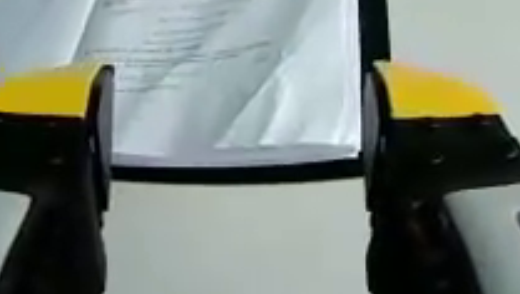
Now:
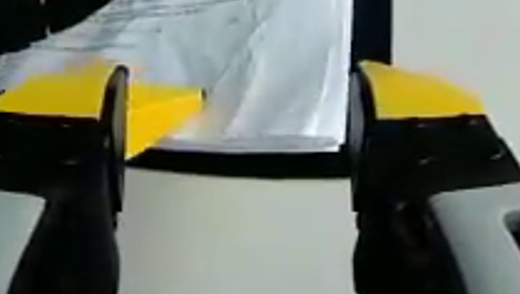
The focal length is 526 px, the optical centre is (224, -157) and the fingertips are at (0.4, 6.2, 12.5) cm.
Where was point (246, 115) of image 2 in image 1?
[276, 130]
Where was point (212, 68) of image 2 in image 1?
[245, 96]
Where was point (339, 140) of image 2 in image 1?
[357, 147]
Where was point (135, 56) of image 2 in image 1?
[178, 93]
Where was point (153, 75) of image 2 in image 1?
[194, 107]
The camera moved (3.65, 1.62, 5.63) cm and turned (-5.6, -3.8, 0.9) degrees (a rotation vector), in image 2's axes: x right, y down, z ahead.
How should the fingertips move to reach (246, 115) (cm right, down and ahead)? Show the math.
Match in image 1: (276, 130)
Lens distortion: too large to triangulate
Estimated depth ≈ 16.5 cm
Right of the camera ≈ 0.8 cm
Down from the camera ≈ 9.4 cm
Offset = (right, down, depth) − fingertips = (0.8, 9.4, 16.5) − (0.4, 6.2, 12.5) = (0.4, 3.2, 4.0) cm
Between the fingers? no
